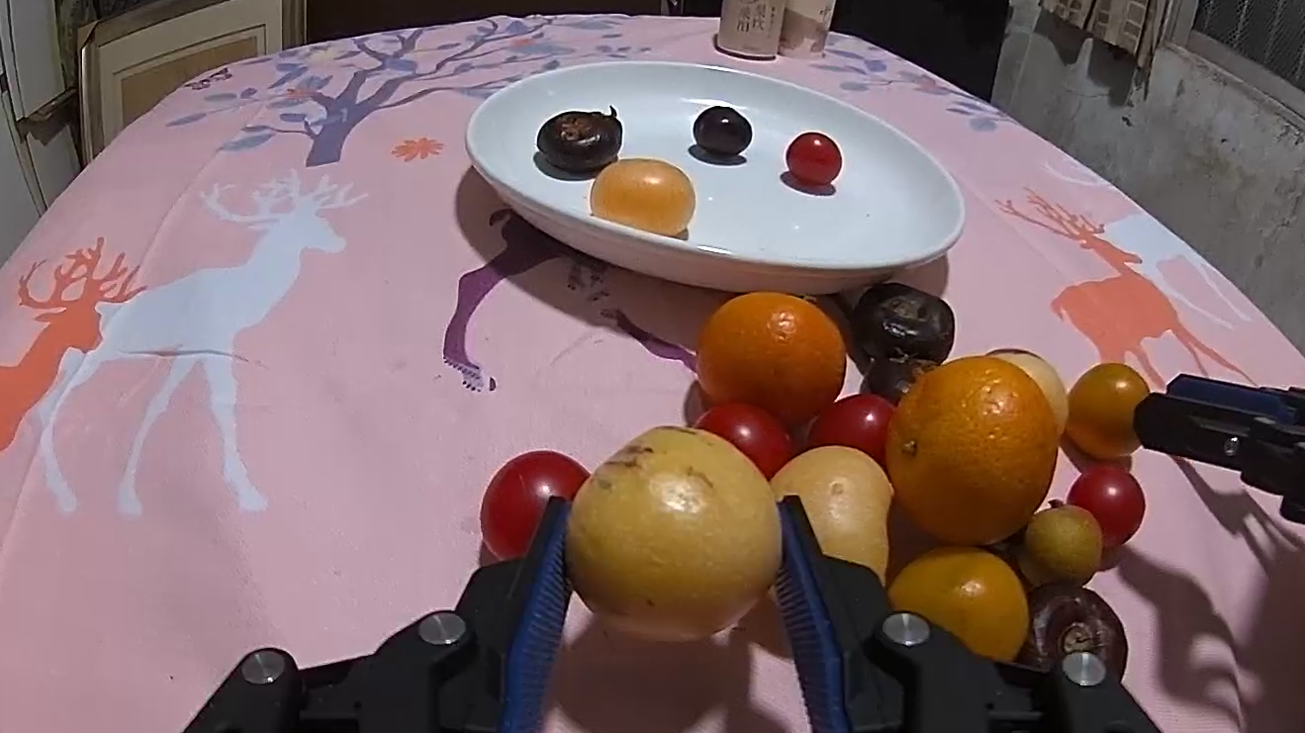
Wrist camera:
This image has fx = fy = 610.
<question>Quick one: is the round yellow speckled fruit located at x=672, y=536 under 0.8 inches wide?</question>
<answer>No</answer>
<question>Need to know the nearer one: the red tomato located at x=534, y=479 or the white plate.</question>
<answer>The red tomato</answer>
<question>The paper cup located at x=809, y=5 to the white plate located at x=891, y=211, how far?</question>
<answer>15.4 inches</answer>
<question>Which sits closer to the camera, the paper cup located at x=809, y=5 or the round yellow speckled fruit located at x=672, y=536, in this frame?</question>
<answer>The round yellow speckled fruit</answer>
